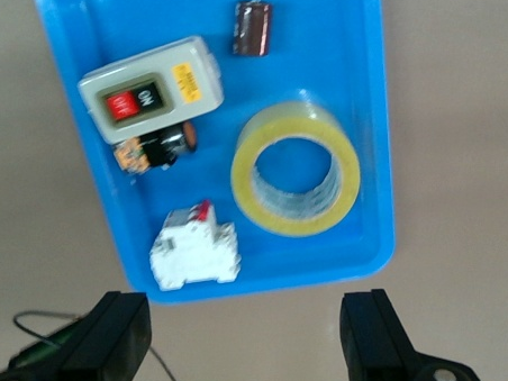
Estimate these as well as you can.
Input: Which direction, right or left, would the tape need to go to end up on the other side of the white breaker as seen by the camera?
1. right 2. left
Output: 2. left
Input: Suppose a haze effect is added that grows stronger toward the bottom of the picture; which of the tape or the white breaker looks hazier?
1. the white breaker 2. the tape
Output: 1. the white breaker
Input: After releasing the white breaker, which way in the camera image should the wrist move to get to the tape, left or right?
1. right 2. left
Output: 1. right
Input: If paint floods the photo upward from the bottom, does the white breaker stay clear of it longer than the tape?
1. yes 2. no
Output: 2. no
